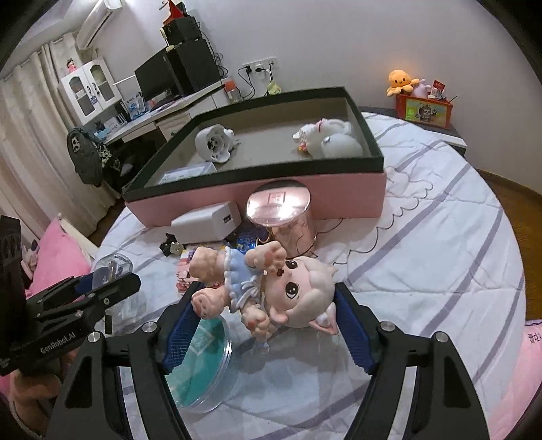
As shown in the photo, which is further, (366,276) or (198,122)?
(198,122)

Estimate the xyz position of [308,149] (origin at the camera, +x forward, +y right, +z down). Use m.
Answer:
(0.196, 0.042, -0.083)

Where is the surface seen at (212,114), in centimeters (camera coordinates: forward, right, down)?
(33.3, -10.1, -21.8)

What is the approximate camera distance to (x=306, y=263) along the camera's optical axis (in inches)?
3.91

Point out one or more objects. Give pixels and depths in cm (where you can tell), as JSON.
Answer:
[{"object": "pink lid", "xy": [279, 203], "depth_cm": 13.6}, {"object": "big-headed doll", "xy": [271, 291], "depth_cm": 9.4}, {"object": "round teal case", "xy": [200, 366]}]

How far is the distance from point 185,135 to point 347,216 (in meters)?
0.301

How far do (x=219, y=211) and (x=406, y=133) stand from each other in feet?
0.895

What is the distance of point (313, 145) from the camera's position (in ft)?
0.614

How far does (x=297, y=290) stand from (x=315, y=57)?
135.7 centimetres

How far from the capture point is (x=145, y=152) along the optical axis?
1586 mm

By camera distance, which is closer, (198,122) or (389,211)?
(389,211)

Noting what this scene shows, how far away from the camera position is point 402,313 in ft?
0.346

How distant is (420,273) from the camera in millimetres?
117

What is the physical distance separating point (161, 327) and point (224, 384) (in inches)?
2.84

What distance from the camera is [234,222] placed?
17.1cm

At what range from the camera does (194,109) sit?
3.240 feet

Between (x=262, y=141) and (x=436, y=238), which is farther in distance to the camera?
(x=262, y=141)

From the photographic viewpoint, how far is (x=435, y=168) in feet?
0.561
